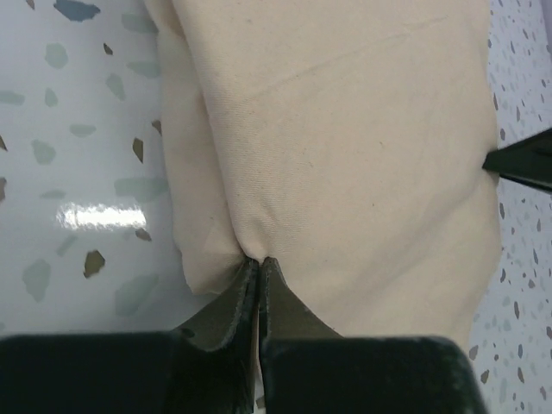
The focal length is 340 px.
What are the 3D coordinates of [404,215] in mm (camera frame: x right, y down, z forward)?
(77, 3, 210)

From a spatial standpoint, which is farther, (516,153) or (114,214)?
(516,153)

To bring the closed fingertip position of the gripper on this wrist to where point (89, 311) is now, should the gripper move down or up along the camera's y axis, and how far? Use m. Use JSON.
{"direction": "down", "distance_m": 0.022}

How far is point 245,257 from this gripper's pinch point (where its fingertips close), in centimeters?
0.9

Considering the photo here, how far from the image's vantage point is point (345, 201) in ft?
0.587

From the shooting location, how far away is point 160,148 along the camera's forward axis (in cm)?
18.0

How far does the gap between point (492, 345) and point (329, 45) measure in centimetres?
35.1

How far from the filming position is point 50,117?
0.500ft

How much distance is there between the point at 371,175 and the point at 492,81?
39.4cm

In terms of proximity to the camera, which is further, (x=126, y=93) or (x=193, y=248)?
(x=126, y=93)

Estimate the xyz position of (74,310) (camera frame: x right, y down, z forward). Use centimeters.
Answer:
(-9.1, 4.4, 14.7)

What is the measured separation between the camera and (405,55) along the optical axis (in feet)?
0.717

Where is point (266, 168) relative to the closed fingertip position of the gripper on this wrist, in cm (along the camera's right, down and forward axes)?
(0.1, -4.2, -0.1)

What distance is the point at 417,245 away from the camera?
0.772 feet

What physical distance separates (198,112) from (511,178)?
0.281m

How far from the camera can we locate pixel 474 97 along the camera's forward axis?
0.888 ft

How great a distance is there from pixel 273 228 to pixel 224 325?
0.238 ft

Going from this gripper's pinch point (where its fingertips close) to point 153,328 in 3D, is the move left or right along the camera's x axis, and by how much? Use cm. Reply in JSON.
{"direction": "left", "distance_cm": 5.5}

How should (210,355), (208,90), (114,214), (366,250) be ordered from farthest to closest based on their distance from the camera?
(366,250), (114,214), (208,90), (210,355)

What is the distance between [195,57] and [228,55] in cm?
1.4

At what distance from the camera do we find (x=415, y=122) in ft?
0.723

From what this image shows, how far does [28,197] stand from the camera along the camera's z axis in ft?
0.471

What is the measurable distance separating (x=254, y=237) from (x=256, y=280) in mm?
27

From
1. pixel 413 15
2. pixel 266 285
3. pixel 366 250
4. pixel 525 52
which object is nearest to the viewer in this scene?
pixel 266 285

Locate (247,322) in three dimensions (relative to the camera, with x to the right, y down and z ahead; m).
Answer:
(-0.009, 0.029, 0.086)

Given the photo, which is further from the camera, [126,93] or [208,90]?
[126,93]

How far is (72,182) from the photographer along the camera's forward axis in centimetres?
15.4
